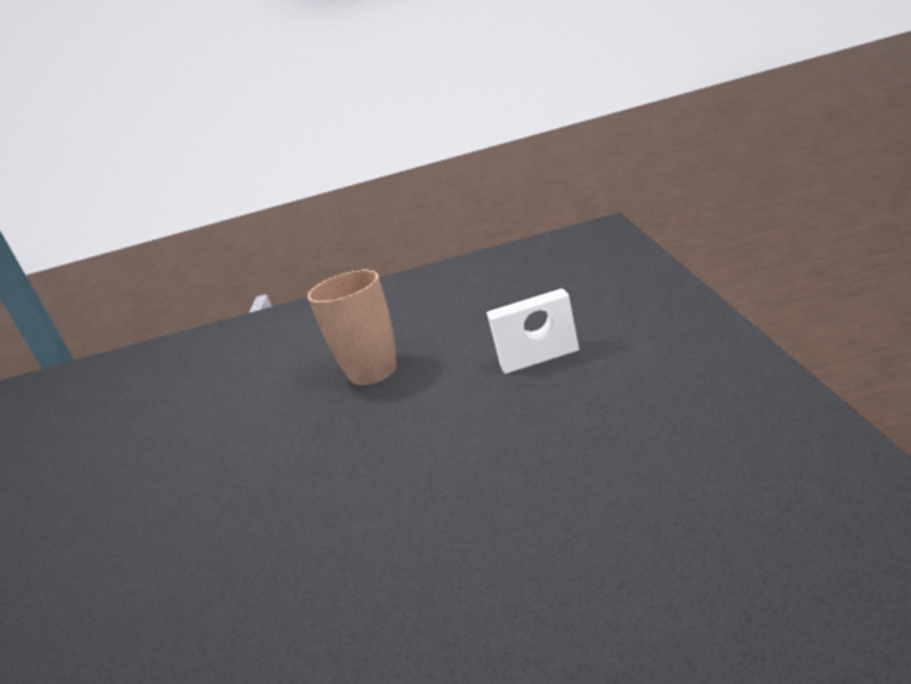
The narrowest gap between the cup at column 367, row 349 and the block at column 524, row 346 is 12.1 cm.
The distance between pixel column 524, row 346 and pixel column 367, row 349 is 17.4 cm.
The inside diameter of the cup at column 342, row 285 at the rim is 7.7 cm.
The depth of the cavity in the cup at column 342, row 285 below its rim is 11.0 cm.
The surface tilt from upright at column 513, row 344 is 0°.
